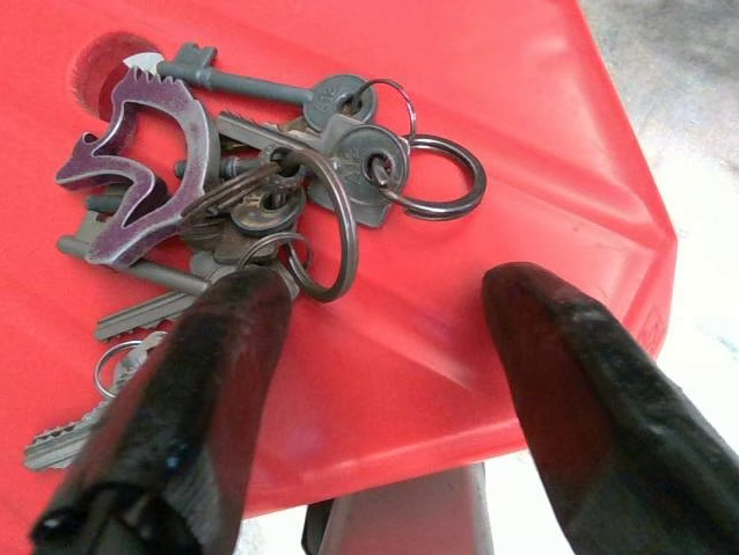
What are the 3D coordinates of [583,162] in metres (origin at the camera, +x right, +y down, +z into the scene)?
(0.050, -0.027, 0.109)

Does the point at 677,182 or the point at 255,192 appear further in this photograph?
the point at 677,182

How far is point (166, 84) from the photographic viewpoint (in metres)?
0.119

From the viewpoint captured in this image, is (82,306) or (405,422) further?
(82,306)

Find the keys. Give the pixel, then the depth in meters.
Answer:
(261, 173), 0.102 meters

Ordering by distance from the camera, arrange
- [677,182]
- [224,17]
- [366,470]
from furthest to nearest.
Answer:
[677,182] → [224,17] → [366,470]

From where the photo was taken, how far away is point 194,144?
4.35 inches

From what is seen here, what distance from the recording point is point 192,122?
0.113m

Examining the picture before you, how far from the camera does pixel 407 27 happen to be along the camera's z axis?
0.416 ft

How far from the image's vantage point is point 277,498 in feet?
0.352

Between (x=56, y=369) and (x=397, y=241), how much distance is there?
97mm

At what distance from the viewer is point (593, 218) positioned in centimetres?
10.7

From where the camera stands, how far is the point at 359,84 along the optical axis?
0.369ft

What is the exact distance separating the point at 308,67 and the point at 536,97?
0.060 meters

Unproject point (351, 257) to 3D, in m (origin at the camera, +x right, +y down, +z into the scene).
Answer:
(-0.004, -0.004, 0.099)

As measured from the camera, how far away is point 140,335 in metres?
0.115

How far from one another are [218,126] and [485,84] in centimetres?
6.7

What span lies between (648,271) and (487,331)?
4.1 cm
